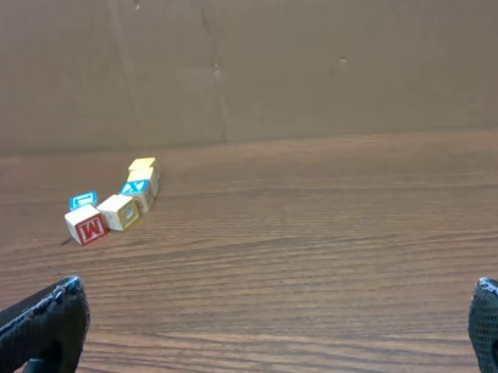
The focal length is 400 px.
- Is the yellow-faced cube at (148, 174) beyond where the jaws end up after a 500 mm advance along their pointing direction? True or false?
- false
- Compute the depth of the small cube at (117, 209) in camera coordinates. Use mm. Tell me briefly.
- Around 446 mm.
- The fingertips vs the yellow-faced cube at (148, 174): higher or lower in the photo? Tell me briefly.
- The fingertips are lower in the photo.
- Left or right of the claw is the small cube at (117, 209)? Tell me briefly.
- Hmm, left.
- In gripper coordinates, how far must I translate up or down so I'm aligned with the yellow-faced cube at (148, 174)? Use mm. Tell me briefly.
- Move 166 mm down.
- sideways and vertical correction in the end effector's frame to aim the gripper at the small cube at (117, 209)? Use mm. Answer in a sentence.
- It's 181 mm left and 170 mm down in the gripper's frame.
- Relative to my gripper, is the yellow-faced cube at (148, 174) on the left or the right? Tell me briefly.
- Should be left.
